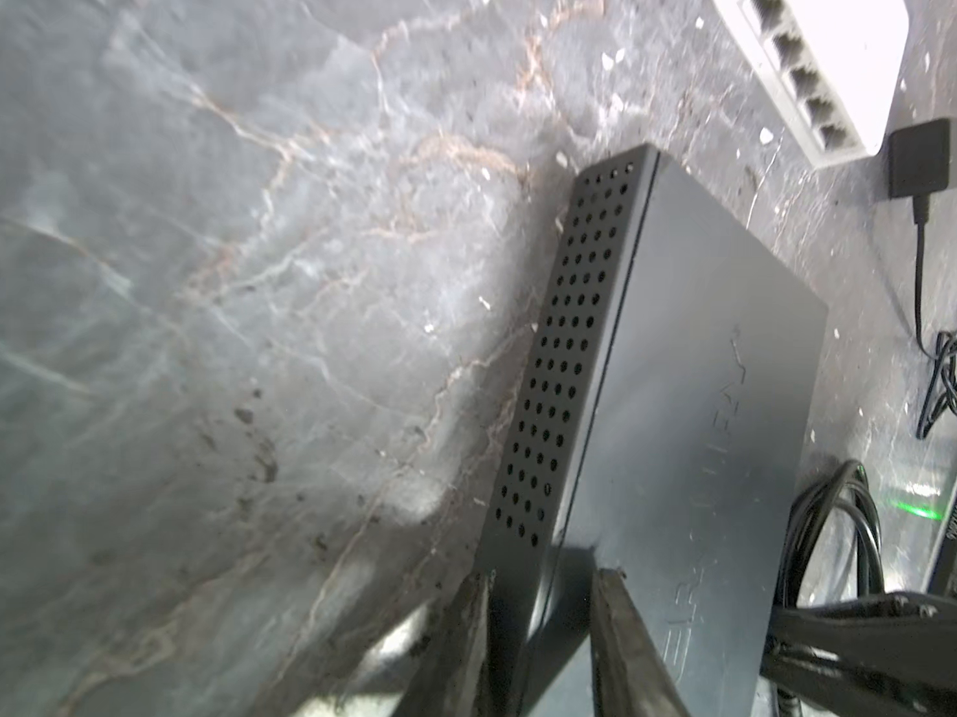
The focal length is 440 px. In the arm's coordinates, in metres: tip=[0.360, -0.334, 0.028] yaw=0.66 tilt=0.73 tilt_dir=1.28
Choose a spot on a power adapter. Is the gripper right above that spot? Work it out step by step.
Power adapter: at (930, 147)
Going straight down, the gripper lands at: (539, 607)
Offset right in the picture ≈ 0.254 m
Offset up in the picture ≈ 0.142 m
Picture right, in the arm's axes = (cos(yaw), sin(yaw)) = (cos(0.66), sin(0.66)) = (0.790, 0.613)
Picture up, in the arm's axes = (-sin(yaw), cos(yaw)) = (-0.613, 0.790)
Move = offset right × picture right + offset up × picture up = 0.254 × (0.790, 0.613) + 0.142 × (-0.613, 0.790) = (0.114, 0.268) m
Goal = tip + move = (0.360, -0.334) + (0.114, 0.268) = (0.474, -0.066) m
Length of the move = √(0.114² + 0.268²) = 0.291 m
Lined up (within 0.02 m)? 0.291 ≥ 0.02, so no
